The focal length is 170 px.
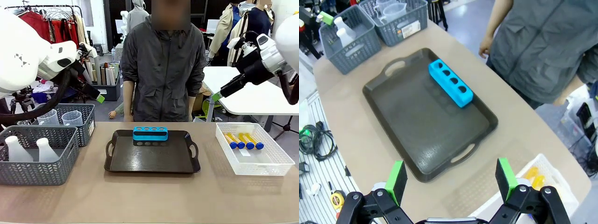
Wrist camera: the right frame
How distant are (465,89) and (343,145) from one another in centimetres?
44.4

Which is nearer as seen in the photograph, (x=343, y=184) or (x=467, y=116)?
(x=467, y=116)

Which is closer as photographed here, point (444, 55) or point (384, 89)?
point (384, 89)

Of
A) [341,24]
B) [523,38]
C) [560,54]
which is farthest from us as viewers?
[341,24]

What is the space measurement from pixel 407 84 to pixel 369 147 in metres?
0.241

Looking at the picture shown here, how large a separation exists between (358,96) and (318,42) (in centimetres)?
244.7

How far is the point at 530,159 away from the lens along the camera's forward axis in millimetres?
461

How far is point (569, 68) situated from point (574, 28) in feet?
0.518

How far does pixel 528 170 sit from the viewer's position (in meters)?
0.429

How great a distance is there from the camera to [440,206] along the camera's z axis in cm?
42.0

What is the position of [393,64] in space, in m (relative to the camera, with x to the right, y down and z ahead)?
(-0.210, -0.194, 0.601)

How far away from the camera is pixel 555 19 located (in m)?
0.371

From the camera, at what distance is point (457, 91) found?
0.483 m

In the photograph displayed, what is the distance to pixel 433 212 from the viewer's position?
0.413 m

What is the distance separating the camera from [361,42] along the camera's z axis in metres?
0.536

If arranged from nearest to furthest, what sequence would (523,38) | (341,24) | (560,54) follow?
(560,54), (523,38), (341,24)

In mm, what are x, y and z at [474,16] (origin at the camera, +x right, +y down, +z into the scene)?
(353, -1342, 2022)

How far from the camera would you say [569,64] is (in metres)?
0.437

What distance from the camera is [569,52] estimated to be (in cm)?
40.5

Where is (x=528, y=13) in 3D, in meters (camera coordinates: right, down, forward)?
(0.258, -0.329, 0.437)

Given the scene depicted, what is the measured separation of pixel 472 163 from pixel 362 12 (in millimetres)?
736

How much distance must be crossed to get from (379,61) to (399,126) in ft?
0.981
